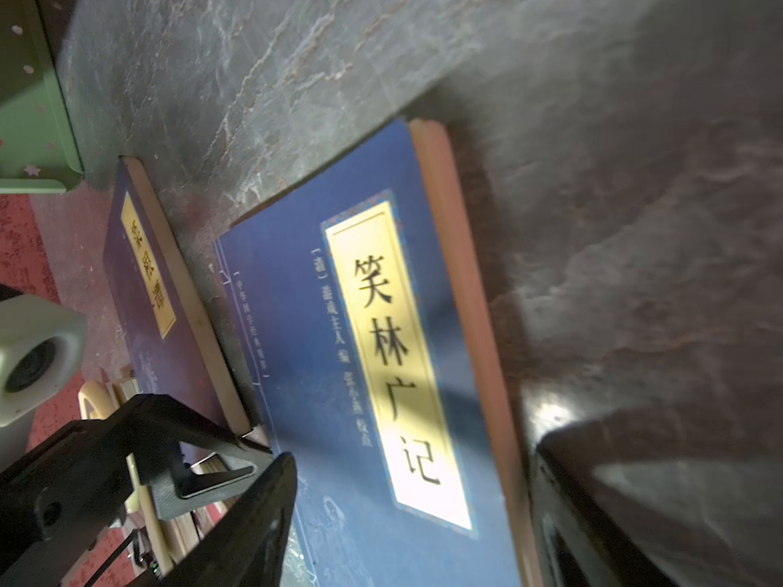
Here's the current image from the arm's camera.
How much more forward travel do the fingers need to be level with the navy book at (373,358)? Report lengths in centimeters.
roughly 2.3 cm
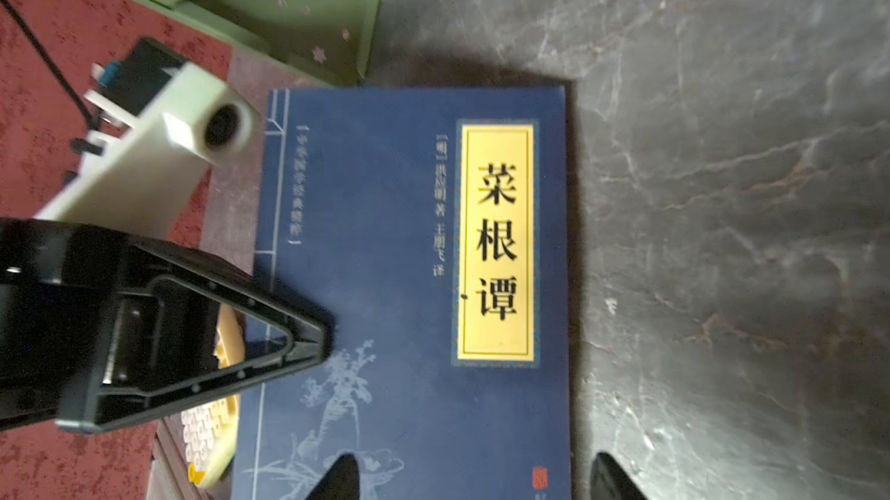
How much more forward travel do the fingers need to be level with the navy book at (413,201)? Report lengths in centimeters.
roughly 9.6 cm
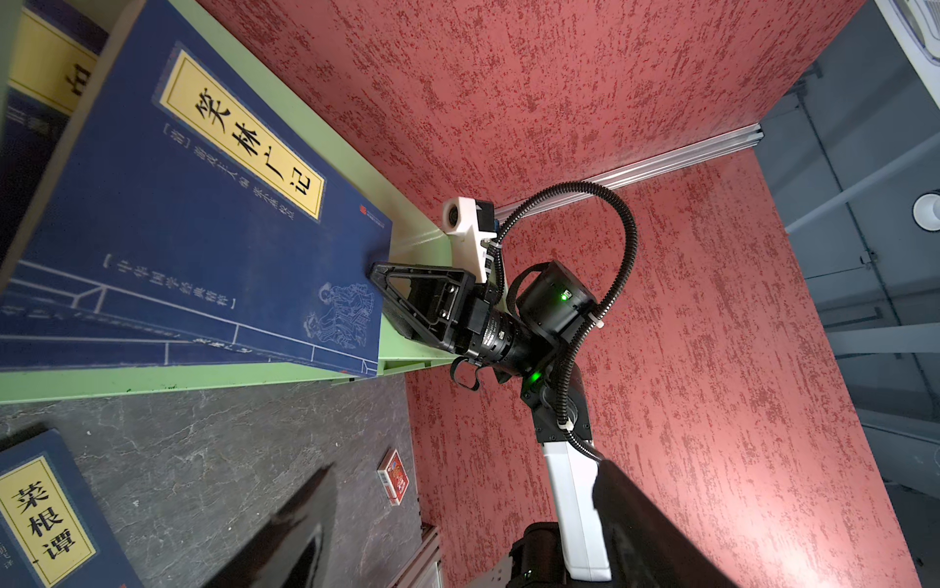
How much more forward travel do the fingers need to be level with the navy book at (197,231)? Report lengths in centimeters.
roughly 8.3 cm
